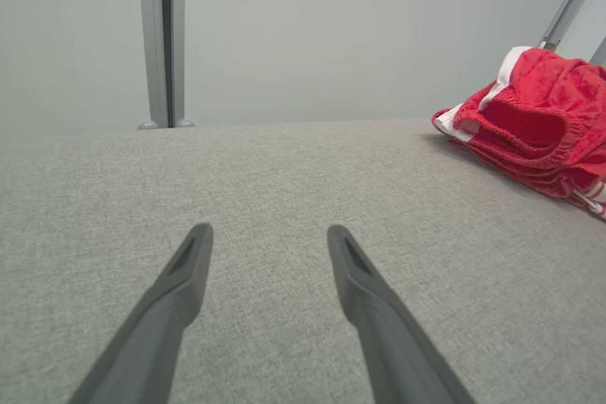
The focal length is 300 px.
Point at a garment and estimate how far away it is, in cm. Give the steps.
Pixel: (537, 122)
Opposite edges: (529, 185), (589, 64)
Size in pixels = √((589 - 529)² + (185 - 64)²) = 135 px
Physical size ≈ 13.2 cm
Depth = focal length × physical size / size in pixels = 300 × 13.2 / 135 = 29.3 cm
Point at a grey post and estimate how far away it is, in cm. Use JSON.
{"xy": [157, 61], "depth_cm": 53.3}
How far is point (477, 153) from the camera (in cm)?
31.9
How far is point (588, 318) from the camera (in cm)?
17.2
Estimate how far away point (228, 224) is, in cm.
18.8
